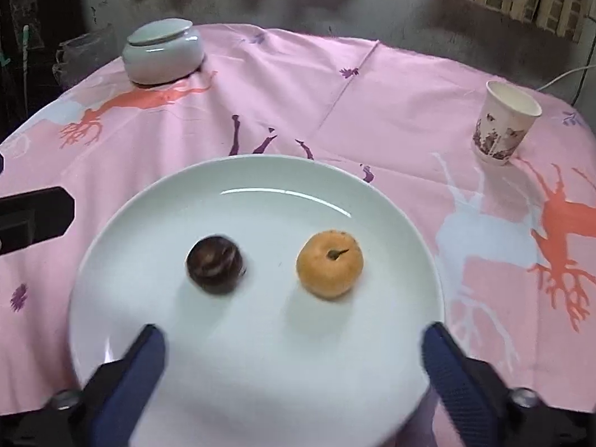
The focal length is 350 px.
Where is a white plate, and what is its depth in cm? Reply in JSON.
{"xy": [279, 387], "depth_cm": 20.0}
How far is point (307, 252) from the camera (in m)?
0.236
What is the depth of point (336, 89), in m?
0.446
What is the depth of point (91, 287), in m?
0.219
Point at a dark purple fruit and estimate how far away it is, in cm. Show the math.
Location: (214, 263)
Opposite edges: (199, 286), (232, 242)
Size in the image = sqrt((232 - 199)^2 + (286 - 242)^2) = 55 px
Actual size: about 3.9 cm
Depth = focal length * actual size / size in the image = 350 * 3.9 / 55 = 24.8 cm
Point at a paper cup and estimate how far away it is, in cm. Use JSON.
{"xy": [510, 111], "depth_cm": 29.4}
